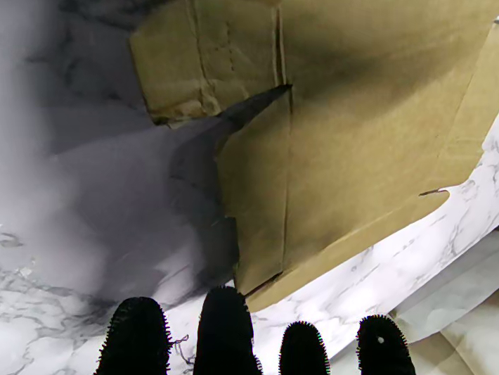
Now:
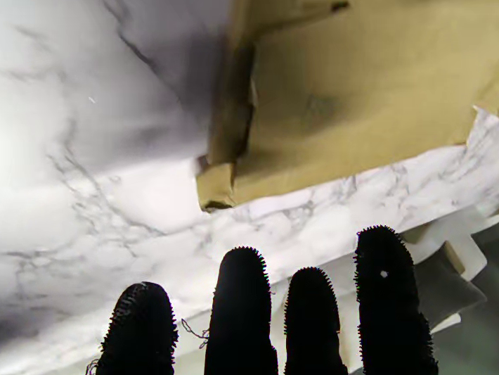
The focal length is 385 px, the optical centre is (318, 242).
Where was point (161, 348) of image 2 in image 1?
on the gripper
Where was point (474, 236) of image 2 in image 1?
out of view
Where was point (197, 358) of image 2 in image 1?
out of view
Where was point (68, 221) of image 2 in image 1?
out of view
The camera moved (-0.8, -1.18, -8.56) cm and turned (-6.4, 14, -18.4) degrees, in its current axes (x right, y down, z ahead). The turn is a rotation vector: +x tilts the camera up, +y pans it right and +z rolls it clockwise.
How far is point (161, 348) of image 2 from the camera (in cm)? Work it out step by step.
Match in image 1: it moves with the camera, so can't triangulate
Depth ≈ 10.5 cm
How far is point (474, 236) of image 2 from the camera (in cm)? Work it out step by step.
Match in image 1: out of view, so can't triangulate
Depth ≈ 103.6 cm
